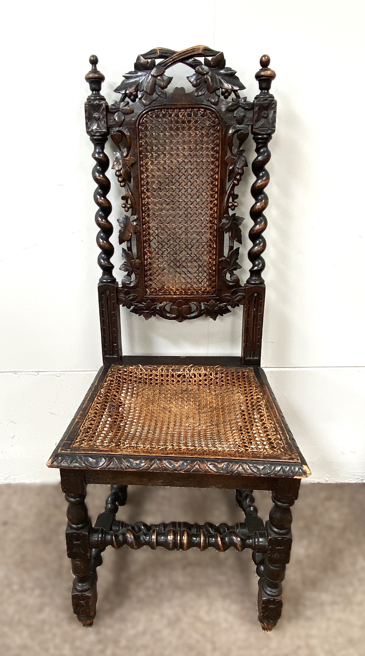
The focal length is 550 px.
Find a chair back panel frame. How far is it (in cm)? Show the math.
Pixel: (226, 195)
Opposite edges: (182, 51), (182, 319)
Apparent size = 319 - 51 = 268 px
Actual size ≈ 58.2 cm
Depth = focal length · actual size / apparent size = 550 · 58.2 / 268 = 119.4 cm
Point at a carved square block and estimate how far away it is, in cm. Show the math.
Pixel: (278, 547)
Opposite edges: (266, 524), (282, 563)
Apparent size = √((282 - 266)² + (563 - 524)²) = 42 px
Actual size ≈ 8.5 cm
Depth = focal length · actual size / apparent size = 550 · 8.5 / 42 = 111.3 cm
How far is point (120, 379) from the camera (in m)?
1.253
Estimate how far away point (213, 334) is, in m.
1.397
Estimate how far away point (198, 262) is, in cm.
125.6
